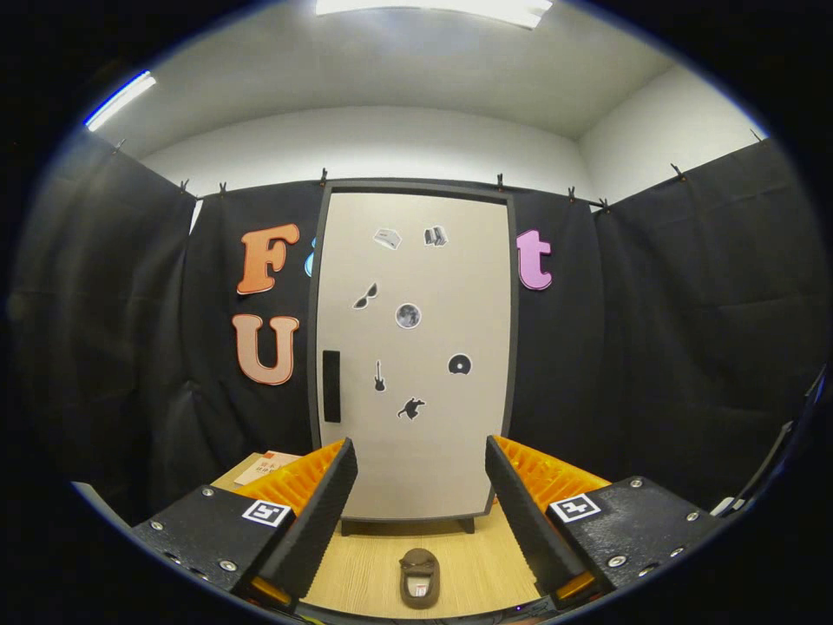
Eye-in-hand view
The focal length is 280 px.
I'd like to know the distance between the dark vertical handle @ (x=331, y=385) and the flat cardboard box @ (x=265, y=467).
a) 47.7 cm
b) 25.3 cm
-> a
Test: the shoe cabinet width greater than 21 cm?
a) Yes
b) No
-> a
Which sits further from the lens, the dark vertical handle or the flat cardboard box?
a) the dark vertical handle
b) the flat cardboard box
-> b
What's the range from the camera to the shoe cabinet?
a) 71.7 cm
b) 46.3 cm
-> b
